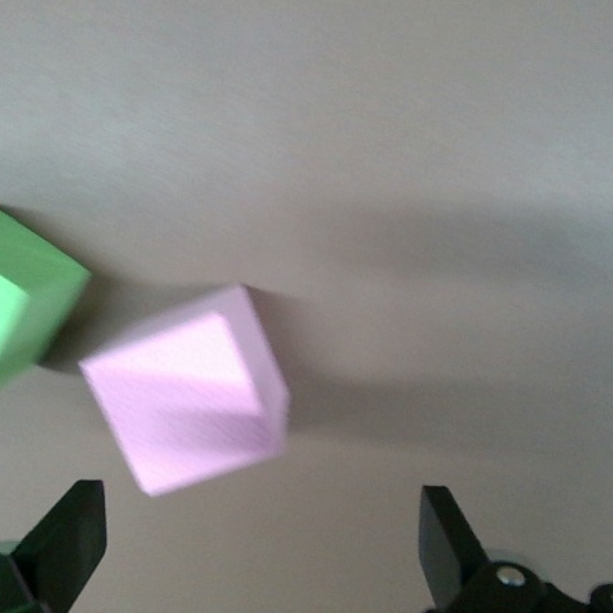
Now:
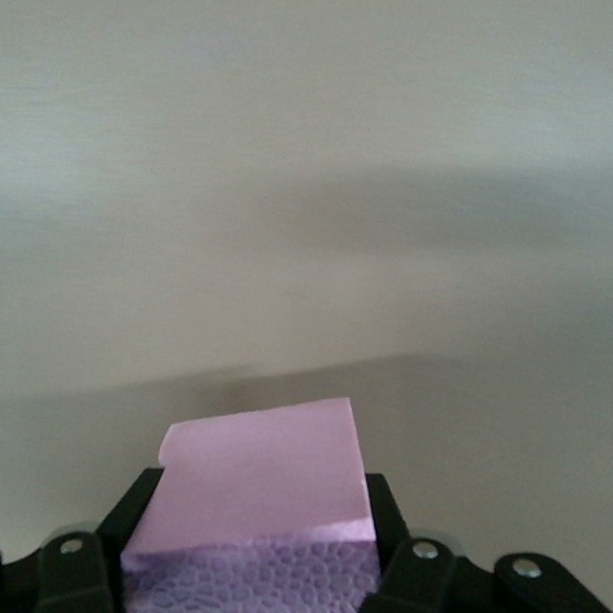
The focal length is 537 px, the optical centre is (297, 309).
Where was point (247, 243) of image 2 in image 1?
[478, 259]
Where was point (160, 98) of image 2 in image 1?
[433, 131]
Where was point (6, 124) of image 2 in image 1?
[303, 136]
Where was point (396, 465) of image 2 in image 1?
[562, 466]
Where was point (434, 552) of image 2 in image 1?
on the gripper
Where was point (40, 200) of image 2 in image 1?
[316, 201]
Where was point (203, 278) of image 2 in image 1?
[435, 283]
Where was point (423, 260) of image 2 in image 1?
out of view
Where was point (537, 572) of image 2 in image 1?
on the gripper
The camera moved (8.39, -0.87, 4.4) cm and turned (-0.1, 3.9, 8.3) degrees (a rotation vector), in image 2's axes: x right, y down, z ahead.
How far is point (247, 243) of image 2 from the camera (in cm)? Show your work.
In image 1: (478, 259)
Lens distortion: small
Corrected for the turn = (478, 259) rotated by (0.1, -3.9, -8.3) degrees = (429, 237)
Shift in x = 429 - 247 = 182 px
Pixels from centre = 429 - 297 = 132 px
Depth = (focal length * move right - pixels from centre * move ahead) / shift = (537 * 8.39 - 132 * 4.4) / 182 = (4505.43 - 580.8) / 182 = 3924.63 / 182 = 21.6 cm
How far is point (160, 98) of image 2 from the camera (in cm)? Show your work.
In image 1: (433, 131)
Lens distortion: small
Corrected for the turn = (433, 131) rotated by (0.1, -3.9, -8.3) degrees = (368, 117)
Shift in x = 368 - 160 = 208 px
Pixels from centre = 368 - 297 = 71 px
Depth = (focal length * move right - pixels from centre * move ahead) / shift = (537 * 8.39 - 71 * 4.4) / 208 = (4505.43 - 312.4) / 208 = 4193.03 / 208 = 20.2 cm
